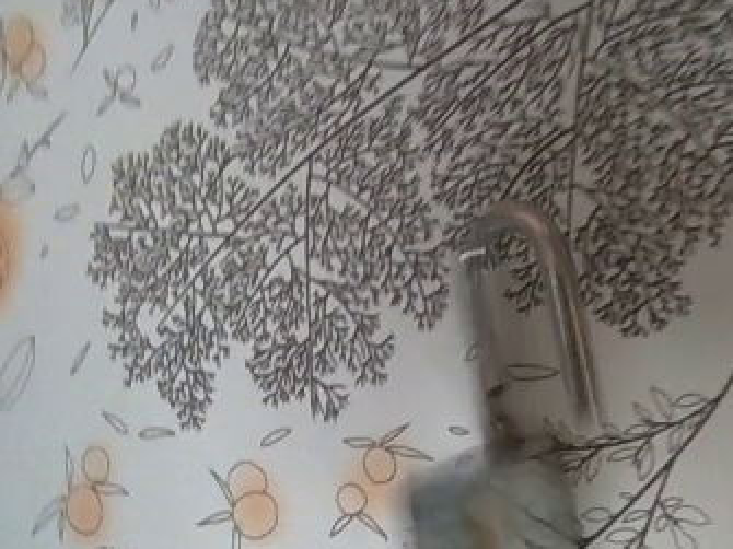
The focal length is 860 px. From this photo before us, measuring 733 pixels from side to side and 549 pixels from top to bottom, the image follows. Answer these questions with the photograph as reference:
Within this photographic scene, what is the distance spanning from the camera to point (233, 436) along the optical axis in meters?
0.168

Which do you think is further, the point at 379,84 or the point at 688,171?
the point at 379,84

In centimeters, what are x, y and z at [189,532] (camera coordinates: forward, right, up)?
(17.4, -3.6, -5.2)

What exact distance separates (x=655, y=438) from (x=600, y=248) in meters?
0.030

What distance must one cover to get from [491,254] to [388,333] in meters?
0.024

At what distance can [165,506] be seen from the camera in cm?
17.8

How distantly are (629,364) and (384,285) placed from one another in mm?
45

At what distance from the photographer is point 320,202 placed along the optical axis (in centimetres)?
15.8

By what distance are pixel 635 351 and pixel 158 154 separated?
10.5 cm

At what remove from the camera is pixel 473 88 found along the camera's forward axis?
5.61 inches

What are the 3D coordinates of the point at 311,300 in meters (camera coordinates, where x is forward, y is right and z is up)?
(0.159, -0.010, -0.005)

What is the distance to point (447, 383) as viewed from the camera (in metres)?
0.144

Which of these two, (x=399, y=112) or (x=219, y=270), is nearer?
(x=399, y=112)

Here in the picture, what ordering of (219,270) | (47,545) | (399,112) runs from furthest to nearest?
(47,545) → (219,270) → (399,112)

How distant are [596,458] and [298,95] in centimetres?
8.4

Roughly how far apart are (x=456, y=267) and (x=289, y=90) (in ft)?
0.158

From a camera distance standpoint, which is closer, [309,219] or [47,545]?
[309,219]

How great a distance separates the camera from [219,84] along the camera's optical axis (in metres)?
0.171

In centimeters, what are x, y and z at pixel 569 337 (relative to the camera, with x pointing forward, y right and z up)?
(13.3, 3.2, -1.0)

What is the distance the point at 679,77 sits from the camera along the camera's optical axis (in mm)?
125

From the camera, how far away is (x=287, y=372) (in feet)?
0.531

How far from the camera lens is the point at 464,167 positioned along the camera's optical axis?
0.143 metres

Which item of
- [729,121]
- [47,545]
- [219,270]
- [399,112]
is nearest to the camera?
[729,121]
